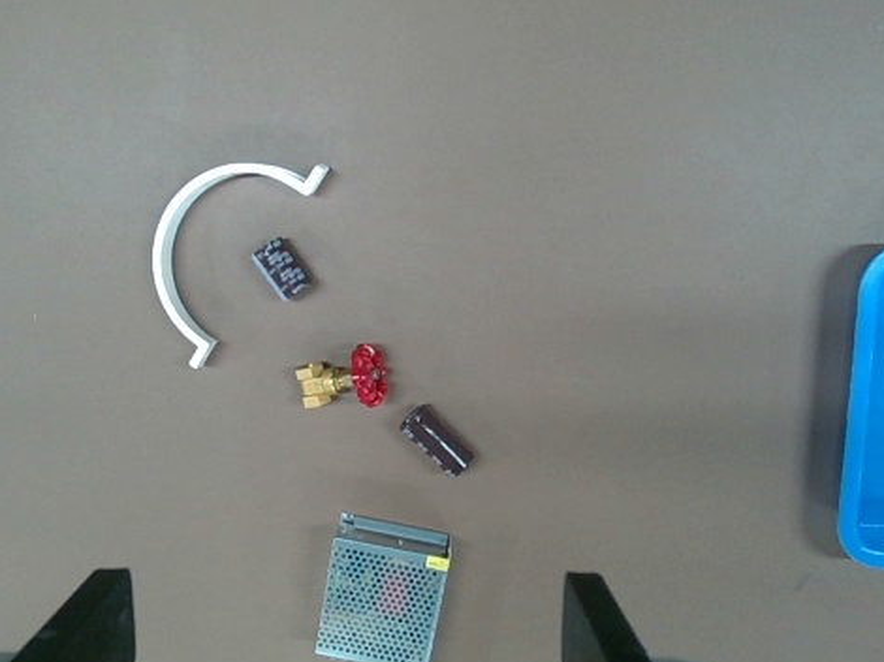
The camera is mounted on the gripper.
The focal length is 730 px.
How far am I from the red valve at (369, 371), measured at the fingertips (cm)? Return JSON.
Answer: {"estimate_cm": 41.8}
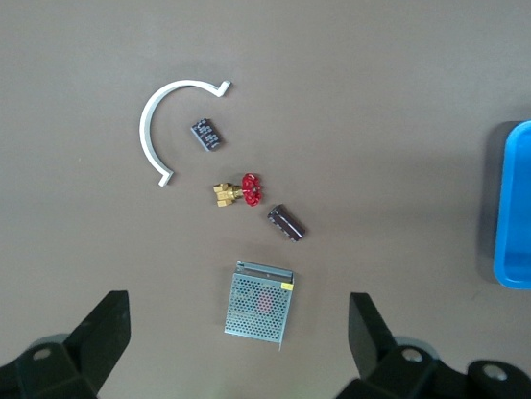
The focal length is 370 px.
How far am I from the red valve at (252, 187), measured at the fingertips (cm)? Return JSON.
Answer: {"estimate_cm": 41.2}
